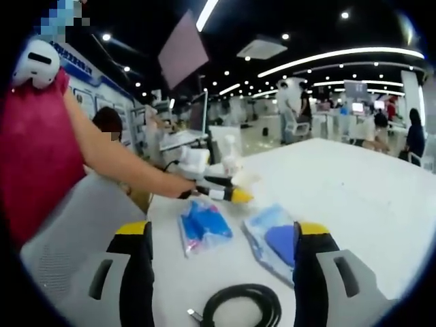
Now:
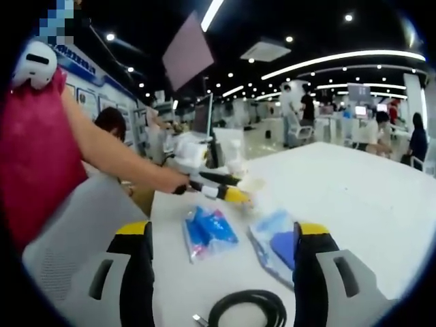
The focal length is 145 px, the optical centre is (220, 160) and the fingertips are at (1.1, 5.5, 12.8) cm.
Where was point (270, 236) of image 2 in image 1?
[264, 230]
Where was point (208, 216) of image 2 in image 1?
[203, 211]
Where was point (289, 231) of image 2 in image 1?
[284, 225]
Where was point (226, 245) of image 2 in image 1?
[220, 239]
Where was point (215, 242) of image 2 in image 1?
[209, 236]
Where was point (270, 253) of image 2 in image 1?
[264, 247]
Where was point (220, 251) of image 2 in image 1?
[214, 245]
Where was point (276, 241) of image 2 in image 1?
[271, 236]
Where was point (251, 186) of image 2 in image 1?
[245, 181]
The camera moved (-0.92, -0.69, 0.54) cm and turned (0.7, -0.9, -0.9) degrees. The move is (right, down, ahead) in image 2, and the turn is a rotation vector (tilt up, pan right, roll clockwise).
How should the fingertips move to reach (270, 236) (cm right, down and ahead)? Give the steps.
Same point in image 1: (264, 230)
Lens distortion: too large to triangulate
Estimated depth ≈ 26.1 cm
Right of the camera ≈ 10.3 cm
Down from the camera ≈ 15.7 cm
Offset = (right, down, depth) - fingertips = (10.3, 15.7, 26.1) - (1.1, 5.5, 12.8) = (9.2, 10.2, 13.3) cm
Is that point where the fingertips would close? no
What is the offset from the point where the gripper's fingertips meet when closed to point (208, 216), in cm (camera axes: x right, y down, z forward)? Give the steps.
Same point in image 1: (203, 211)
Lens distortion: small
Without the rotation = (203, 211) rotated by (-0.7, 0.9, 0.9) degrees = (204, 213)
Disparity in x = 204 - 208 = -4 px, too small to triangulate
Estimated depth ≈ 33.7 cm
Right of the camera ≈ -3.1 cm
Down from the camera ≈ 13.6 cm
Offset = (right, down, depth) - fingertips = (-3.1, 13.6, 33.7) - (1.1, 5.5, 12.8) = (-4.2, 8.1, 20.9) cm
Is that point where the fingertips would close? no
